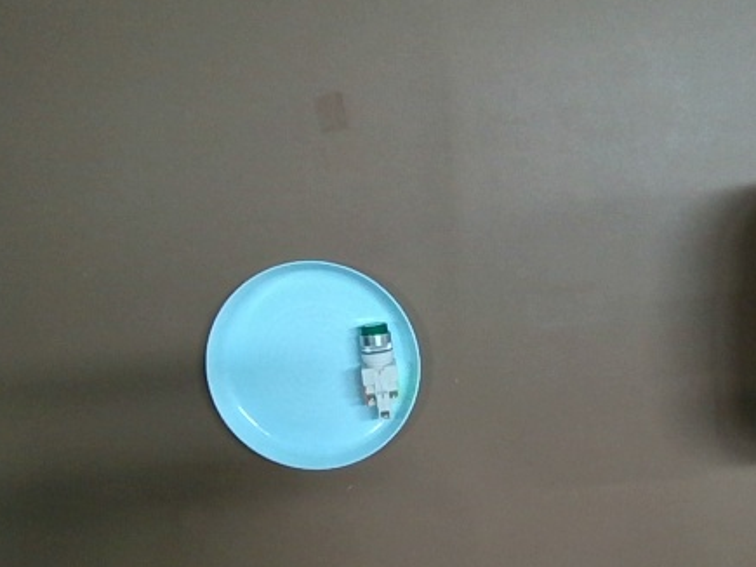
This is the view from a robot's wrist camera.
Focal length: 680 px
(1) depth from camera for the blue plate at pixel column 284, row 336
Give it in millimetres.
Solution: 589 mm.
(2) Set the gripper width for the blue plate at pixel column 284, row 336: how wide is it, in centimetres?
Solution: 19 cm.
